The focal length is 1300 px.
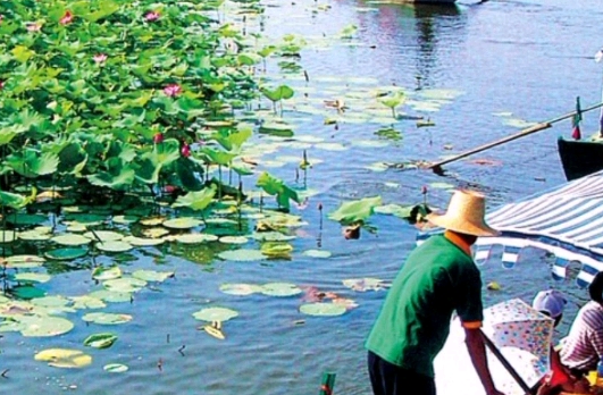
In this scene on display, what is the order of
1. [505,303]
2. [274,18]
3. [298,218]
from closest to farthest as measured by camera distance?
[505,303] → [298,218] → [274,18]

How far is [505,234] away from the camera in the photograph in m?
5.97

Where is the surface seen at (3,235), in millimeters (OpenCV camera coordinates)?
(-2296, 294, 10020)

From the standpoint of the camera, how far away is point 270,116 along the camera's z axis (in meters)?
15.3

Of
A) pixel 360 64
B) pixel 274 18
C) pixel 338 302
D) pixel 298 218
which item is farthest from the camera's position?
pixel 274 18

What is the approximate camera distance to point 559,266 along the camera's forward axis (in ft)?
21.6

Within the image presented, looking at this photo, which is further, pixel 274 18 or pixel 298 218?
pixel 274 18

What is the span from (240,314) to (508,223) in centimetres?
318

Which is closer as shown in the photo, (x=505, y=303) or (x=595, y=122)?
(x=505, y=303)

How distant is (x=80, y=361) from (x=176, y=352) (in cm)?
63

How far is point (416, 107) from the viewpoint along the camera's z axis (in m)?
16.4

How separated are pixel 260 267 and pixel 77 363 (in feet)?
7.25

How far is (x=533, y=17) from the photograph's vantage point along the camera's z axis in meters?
25.4

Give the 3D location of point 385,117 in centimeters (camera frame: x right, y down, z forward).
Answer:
(100, -96, 1558)

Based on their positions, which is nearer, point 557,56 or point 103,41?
point 103,41

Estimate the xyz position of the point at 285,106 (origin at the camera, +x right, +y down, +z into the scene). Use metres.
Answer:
(-0.19, -1.12, 15.96)

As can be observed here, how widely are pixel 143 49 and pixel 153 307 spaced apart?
8612mm

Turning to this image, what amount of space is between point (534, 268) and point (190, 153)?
3249 mm

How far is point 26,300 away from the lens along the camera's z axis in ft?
29.2

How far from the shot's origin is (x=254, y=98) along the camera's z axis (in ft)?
53.0

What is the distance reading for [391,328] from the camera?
17.0ft

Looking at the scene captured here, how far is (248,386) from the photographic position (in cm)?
796

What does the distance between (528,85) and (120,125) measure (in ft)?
26.7
